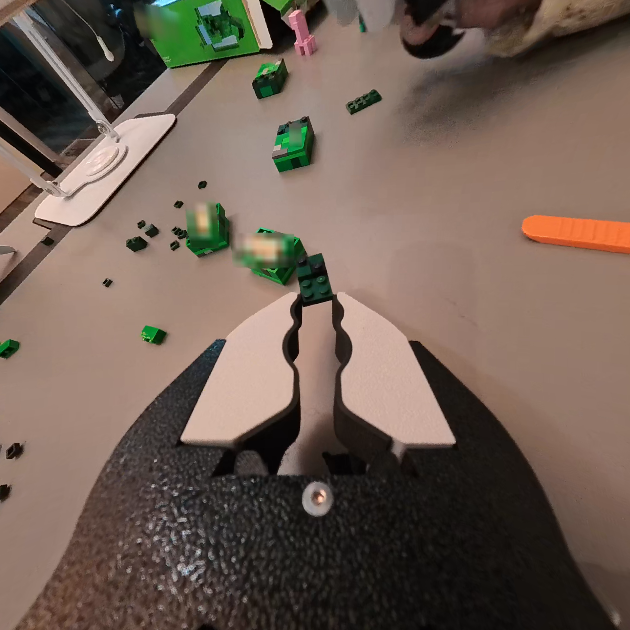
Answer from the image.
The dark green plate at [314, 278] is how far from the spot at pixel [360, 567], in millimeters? 115 mm
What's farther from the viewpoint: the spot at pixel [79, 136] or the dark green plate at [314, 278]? the spot at pixel [79, 136]
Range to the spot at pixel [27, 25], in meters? 0.318 m
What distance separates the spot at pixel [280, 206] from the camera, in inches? 9.3 in
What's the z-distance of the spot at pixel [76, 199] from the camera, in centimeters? 37.4 cm
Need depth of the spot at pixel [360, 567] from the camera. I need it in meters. 0.042 m
